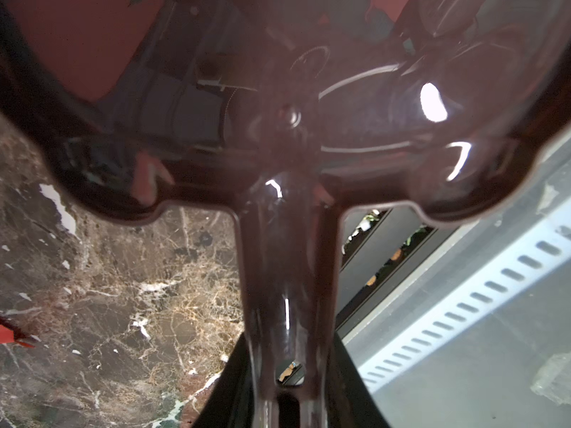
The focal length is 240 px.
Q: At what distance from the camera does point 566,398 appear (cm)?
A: Maybe 22.1 cm.
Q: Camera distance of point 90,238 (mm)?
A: Approximately 144 mm.
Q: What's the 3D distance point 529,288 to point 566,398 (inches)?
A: 6.8 in or so.
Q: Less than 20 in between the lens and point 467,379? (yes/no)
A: Yes
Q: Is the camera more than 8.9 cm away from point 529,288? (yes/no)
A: Yes
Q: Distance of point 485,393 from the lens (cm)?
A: 22.3 cm or so.
